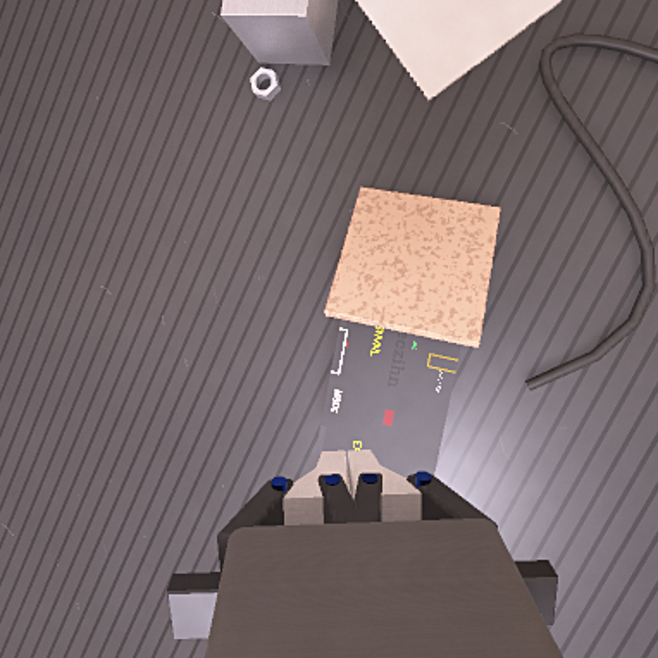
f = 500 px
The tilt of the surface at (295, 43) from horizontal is 90 degrees.
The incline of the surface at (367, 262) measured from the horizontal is 27 degrees.
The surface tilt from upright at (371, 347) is 90 degrees.
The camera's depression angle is 77 degrees.
